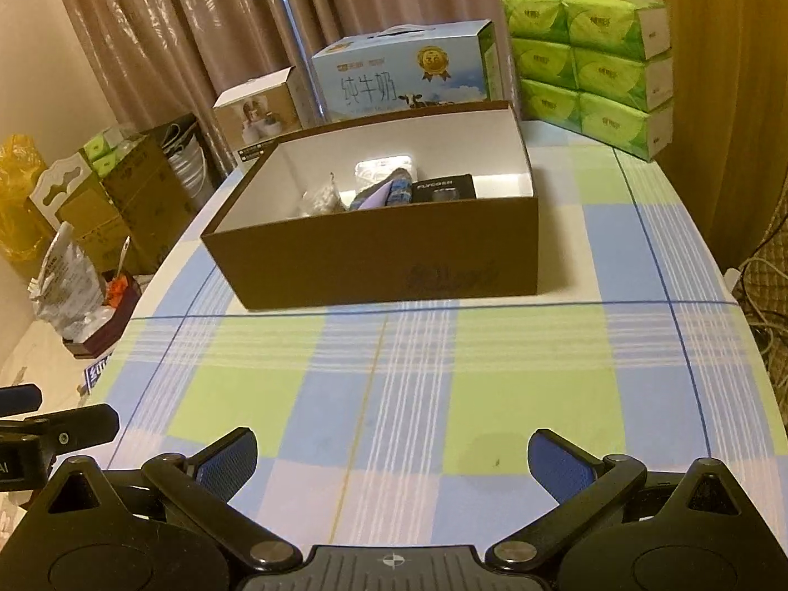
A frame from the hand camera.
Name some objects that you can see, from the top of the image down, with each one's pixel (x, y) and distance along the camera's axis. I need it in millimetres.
1. green tissue pack: [542, 61]; 542 mm
2. blue milk carton box: [399, 67]; 528 mm
3. green tissue pack: [644, 86]; 415 mm
4. green tissue pack: [556, 105]; 587 mm
5. brown cardboard box: [253, 113]; 580 mm
6. green tissue pack: [640, 134]; 479 mm
7. black small box: [458, 187]; 472 mm
8. brown cardboard box: [141, 198]; 1141 mm
9. clear plastic bag: [325, 199]; 482 mm
10. brown cardboard box: [486, 245]; 360 mm

